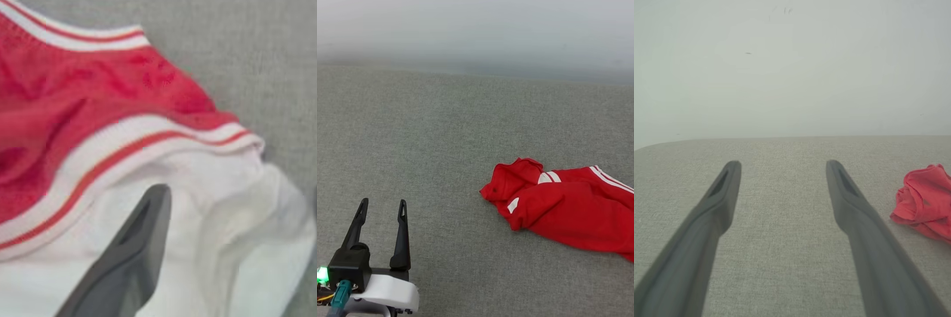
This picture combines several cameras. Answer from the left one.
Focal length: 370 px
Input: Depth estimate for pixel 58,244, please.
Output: Around 0.157m.
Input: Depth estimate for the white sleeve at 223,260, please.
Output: Around 0.146m.
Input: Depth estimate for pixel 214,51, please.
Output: Around 0.193m.
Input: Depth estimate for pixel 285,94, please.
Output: Around 0.176m.
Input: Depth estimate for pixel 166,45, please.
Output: Around 0.199m.
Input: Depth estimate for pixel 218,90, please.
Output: Around 0.183m.
